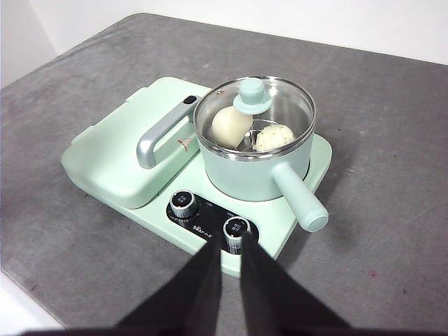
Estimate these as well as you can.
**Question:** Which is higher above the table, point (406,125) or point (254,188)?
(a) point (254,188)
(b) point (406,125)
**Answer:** a

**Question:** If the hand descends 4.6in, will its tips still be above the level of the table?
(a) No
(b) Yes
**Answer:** b

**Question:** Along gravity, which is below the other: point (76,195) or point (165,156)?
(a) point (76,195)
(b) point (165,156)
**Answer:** a

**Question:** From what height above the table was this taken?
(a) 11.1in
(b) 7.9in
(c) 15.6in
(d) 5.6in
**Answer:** c

